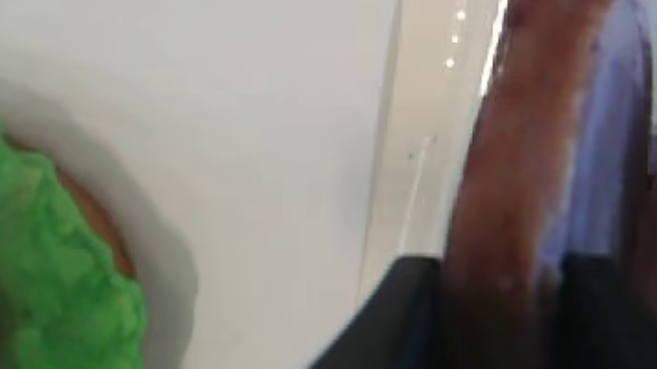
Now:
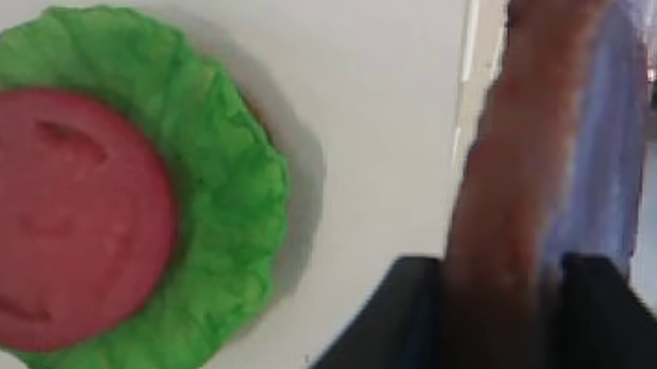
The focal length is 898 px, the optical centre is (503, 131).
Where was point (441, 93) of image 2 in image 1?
[350, 190]
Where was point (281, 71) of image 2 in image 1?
[138, 158]
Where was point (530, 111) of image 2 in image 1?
moved
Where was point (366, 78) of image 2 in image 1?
[251, 170]
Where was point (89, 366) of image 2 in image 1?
out of view
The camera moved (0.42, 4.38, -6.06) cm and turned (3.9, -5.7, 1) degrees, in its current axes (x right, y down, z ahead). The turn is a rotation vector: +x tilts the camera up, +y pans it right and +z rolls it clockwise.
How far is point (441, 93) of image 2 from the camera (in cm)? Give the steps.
In image 1: (350, 190)
Lens distortion: small
Corrected for the turn = (350, 190) rotated by (-3.9, 5.7, -1) degrees = (442, 253)
Disparity in y = 253 - 93 = 160 px
Pixels from centre = 253 - 131 = 122 px
Depth = (focal length × move down - pixels from centre × move ahead) / disparity = (898 × 4.38 - 122 × (-6.06)) / 160 = (3933.24 - (-739.32)) / 160 = 4672.56 / 160 = 29.2 cm
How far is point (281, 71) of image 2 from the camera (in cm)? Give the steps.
In image 1: (138, 158)
Lens distortion: small
Corrected for the turn = (138, 158) rotated by (-3.9, 5.7, -1) degrees = (238, 223)
Disparity in y = 223 - 71 = 152 px
Pixels from centre = 223 - 131 = 92 px
Depth = (focal length × move down - pixels from centre × move ahead) / disparity = (898 × 4.38 - 92 × (-6.06)) / 152 = (3933.24 - (-557.52)) / 152 = 4490.76 / 152 = 29.5 cm
